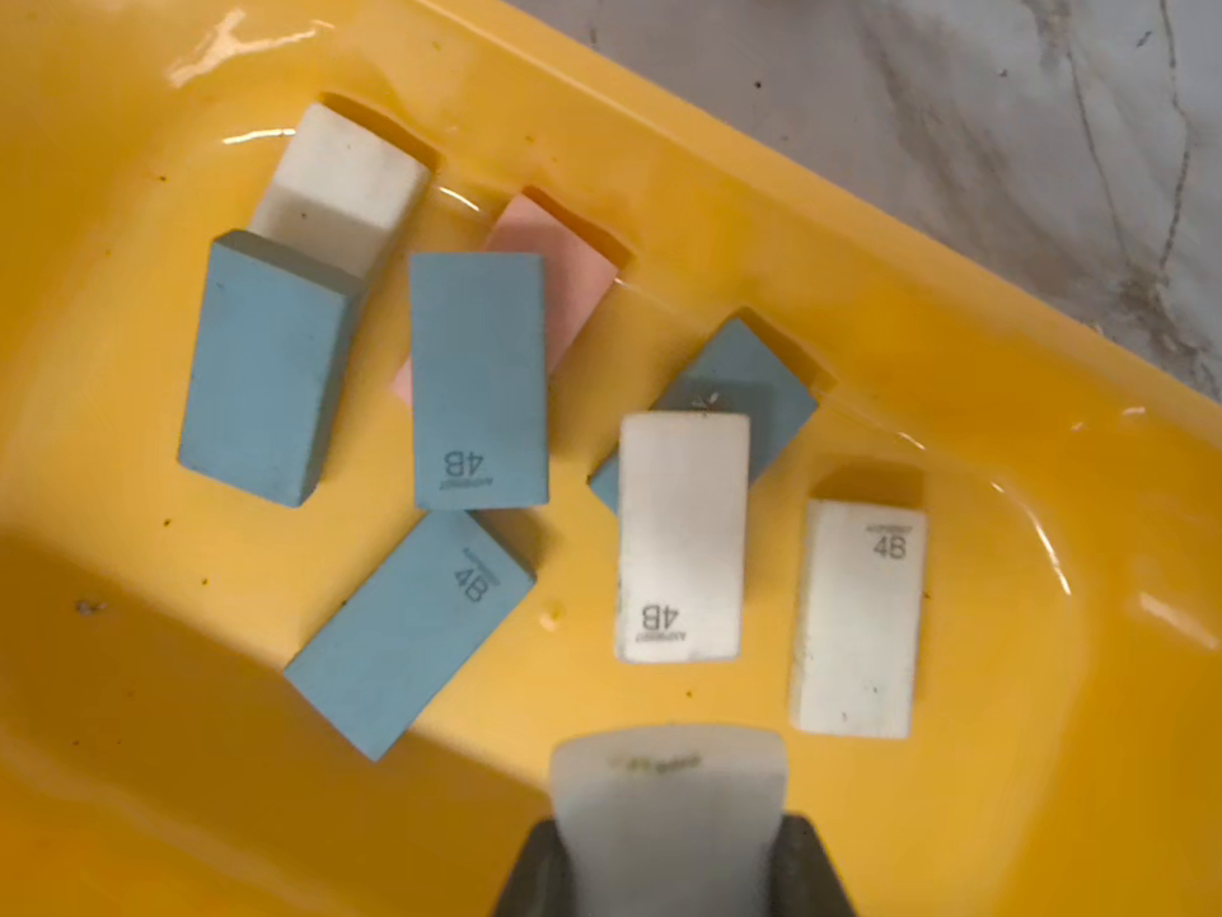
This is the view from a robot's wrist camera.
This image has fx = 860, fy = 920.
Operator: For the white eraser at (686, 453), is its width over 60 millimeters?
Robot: No
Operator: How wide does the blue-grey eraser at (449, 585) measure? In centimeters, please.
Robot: About 2.3 centimeters
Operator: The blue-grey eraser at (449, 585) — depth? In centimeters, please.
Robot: About 16.4 centimeters
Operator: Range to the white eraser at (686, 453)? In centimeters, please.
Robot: About 15.3 centimeters
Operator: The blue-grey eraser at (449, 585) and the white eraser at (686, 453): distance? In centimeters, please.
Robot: About 5.2 centimeters
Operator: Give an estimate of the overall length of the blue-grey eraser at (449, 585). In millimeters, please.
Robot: About 44 millimeters
